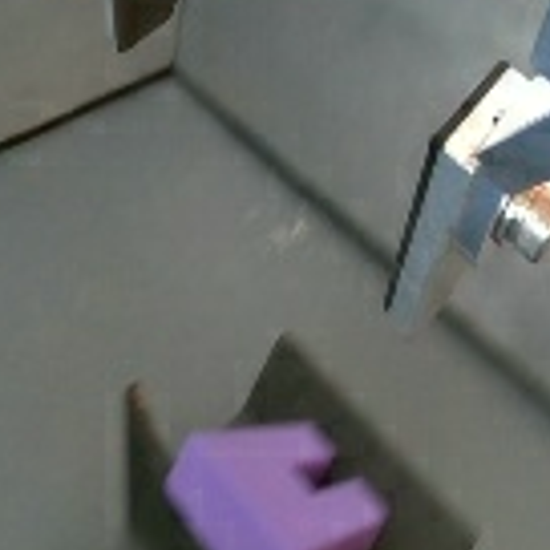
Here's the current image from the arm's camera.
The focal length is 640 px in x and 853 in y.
- Is the surface at (163, 163) nearer than 26 centimetres to the camera or not?
- No.
- Which is closer to where the photo was taken from, the surface at (196, 167) or the surface at (30, 406)?
- The surface at (30, 406).
- Work out how far the surface at (216, 519) is from the camera's viewpoint.
- 23 centimetres.
- Is the surface at (487, 14) further away from the camera than the surface at (475, 184)?
- Yes.
- Estimate how far from the lens the surface at (26, 475) is.
- 31 centimetres.
